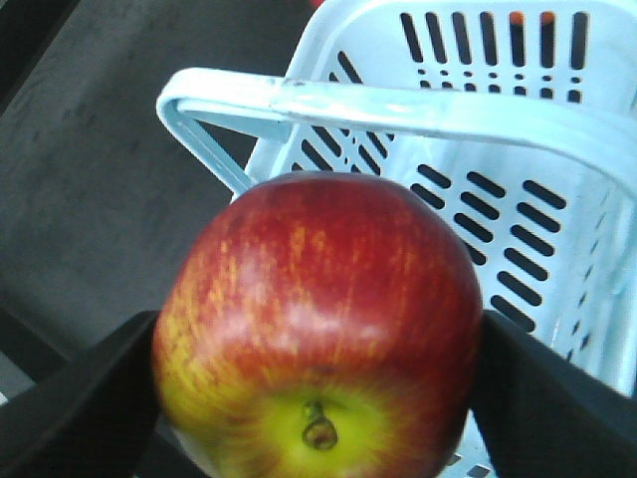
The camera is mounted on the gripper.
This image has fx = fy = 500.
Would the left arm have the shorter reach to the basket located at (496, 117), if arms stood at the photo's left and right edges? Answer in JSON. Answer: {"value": "no"}
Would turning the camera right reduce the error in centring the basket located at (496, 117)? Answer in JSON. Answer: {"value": "yes"}
